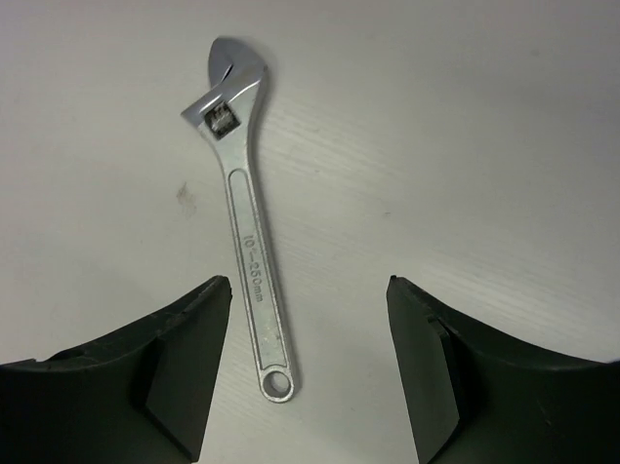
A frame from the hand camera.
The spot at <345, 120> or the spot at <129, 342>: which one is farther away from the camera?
spot at <345, 120>
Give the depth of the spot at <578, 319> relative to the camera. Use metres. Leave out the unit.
0.225
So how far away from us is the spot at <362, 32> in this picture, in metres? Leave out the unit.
0.248
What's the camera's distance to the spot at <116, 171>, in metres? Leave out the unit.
0.283
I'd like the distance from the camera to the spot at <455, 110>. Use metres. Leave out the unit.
0.237
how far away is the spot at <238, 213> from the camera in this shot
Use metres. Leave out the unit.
0.259
